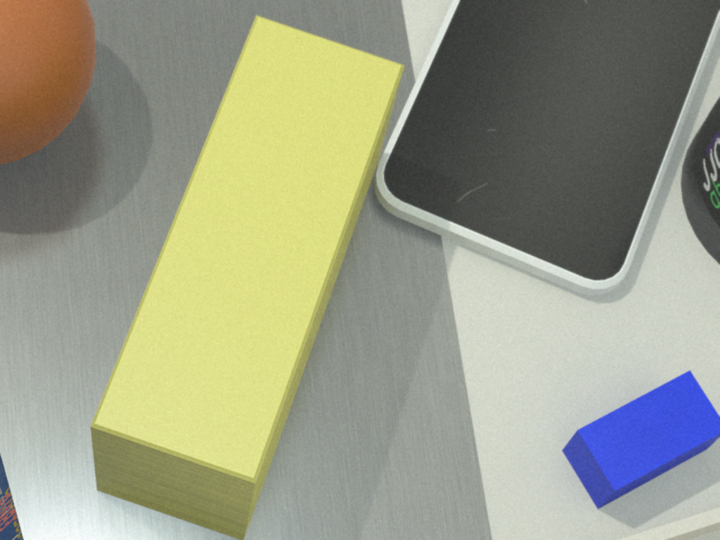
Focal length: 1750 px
what is distance of the block seen at <244, 279> to the camera
Answer in cm. Looks like 43.1 centimetres.
Which would the camera see as farther away: the spot at <223, 380> or the spot at <588, 410>? The spot at <588, 410> lies farther out.
How far back from the lens is the spot at <425, 248> (cm)? Roughly 50.4 centimetres.
